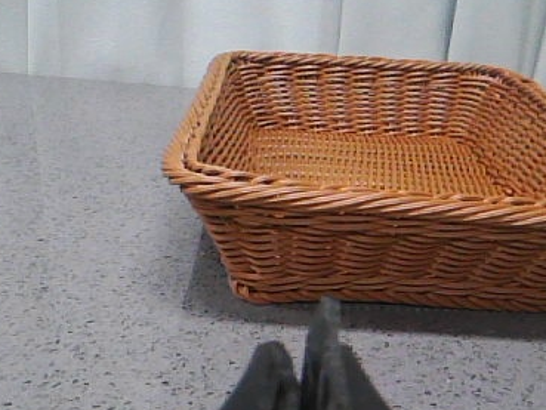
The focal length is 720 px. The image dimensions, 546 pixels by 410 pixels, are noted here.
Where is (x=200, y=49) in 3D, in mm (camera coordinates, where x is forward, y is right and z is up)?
(767, -75, 161)

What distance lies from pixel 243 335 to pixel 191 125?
11.6cm

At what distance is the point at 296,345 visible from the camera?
30.3 centimetres

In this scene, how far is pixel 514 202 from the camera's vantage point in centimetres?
28.9

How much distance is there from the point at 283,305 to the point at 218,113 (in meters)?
0.16

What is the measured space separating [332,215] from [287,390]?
19.2 cm

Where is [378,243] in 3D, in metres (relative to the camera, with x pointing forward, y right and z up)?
(0.301, 0.044, -0.016)

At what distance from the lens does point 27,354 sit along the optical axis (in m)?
0.29

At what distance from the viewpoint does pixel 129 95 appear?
0.72 m

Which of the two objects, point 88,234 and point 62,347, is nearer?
point 62,347

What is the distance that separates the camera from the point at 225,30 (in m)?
0.76

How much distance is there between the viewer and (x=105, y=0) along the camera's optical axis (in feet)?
2.45

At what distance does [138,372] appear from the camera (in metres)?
0.28

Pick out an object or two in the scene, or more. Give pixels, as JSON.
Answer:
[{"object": "brown wicker basket", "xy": [428, 191]}]

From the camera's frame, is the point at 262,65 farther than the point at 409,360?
Yes

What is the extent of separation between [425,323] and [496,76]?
0.32m

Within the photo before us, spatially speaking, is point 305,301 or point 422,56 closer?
point 305,301

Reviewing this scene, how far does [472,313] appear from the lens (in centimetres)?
33.8
